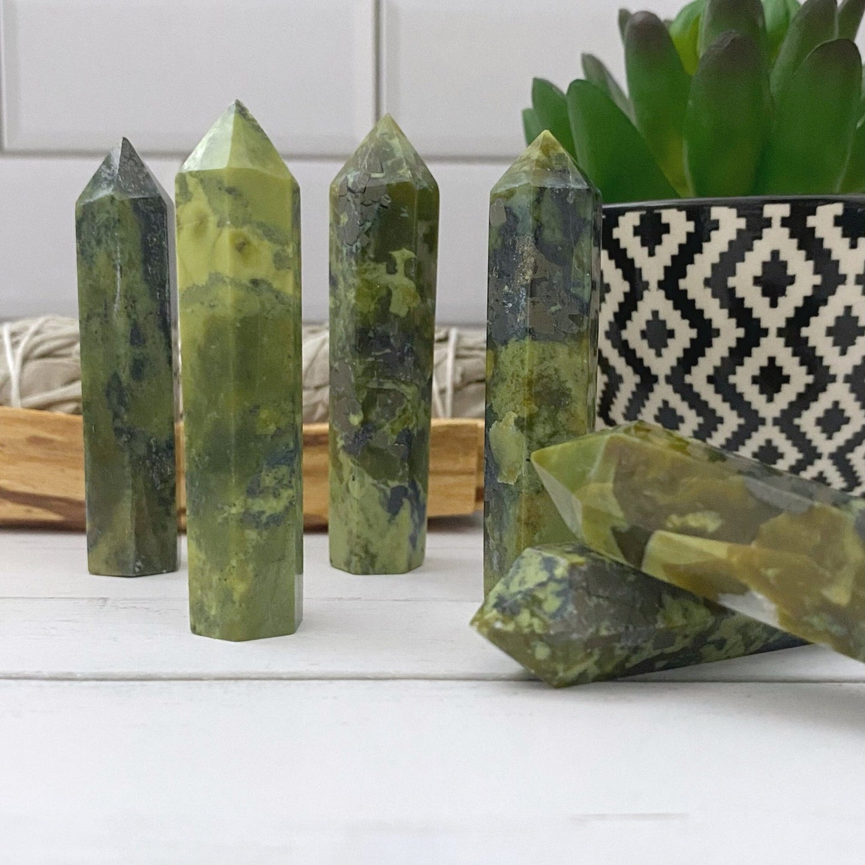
Check whether the distance from the camera to the green succulent leaf at pixel x=657, y=91 is below 580 millimetres. Answer: Yes.
I'm wondering how far the standing crystal tower at pixel x=241, y=383 is from the green succulent leaf at pixel x=657, y=91. (Unit: millimetres) Answer: 96 millimetres.
Does the standing crystal tower at pixel x=241, y=383 lie beyond 90 millimetres of the camera? Answer: Yes.
200 millimetres: is the spot at x=819, y=282 farther than that from the camera? Answer: Yes.
Along the viewing direction, how far away is the spot at x=737, y=320? (Unit: millimetres) Answer: 250 millimetres.
please estimate depth for the spot at x=685, y=391
(Unit: millimetres) Answer: 260 millimetres.
